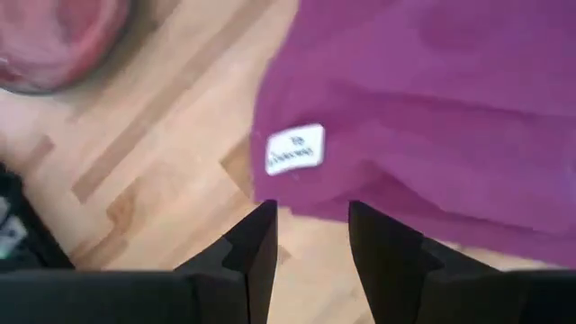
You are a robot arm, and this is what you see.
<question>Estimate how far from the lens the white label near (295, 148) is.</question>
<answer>239 millimeters.</answer>
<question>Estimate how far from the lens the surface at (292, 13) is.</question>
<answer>246 millimeters.</answer>
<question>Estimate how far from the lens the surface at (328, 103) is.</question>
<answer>239 millimeters.</answer>
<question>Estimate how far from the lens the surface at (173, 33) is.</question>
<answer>270 millimeters.</answer>
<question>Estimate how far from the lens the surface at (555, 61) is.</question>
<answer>205 millimeters.</answer>
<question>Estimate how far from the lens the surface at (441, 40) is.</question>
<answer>221 millimeters.</answer>
